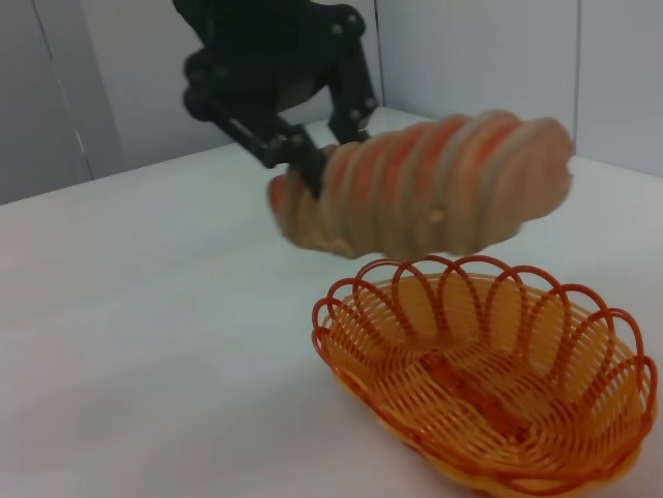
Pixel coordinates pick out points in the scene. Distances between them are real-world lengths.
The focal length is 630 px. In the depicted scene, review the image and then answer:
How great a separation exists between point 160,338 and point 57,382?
0.227ft

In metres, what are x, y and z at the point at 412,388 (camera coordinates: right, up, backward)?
(0.040, -0.074, -0.335)

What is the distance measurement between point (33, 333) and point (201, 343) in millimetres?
144

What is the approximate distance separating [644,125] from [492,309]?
31.8 centimetres

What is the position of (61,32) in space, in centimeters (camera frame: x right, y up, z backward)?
(-39.5, 31.0, -90.3)

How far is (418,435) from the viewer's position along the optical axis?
0.265 m

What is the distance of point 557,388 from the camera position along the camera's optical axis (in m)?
0.321

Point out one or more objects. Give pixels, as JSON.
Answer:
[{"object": "loaf", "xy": [436, 187]}]

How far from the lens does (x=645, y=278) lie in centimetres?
42.6

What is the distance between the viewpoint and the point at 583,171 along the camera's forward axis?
2.038 ft

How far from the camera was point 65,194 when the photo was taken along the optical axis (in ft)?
2.624

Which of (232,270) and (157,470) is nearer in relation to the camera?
(157,470)

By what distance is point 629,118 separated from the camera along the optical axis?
0.587m

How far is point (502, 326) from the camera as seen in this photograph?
357mm

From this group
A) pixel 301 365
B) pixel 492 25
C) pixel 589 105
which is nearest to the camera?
pixel 301 365

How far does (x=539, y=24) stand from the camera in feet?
2.144

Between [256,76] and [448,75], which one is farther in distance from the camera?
[448,75]
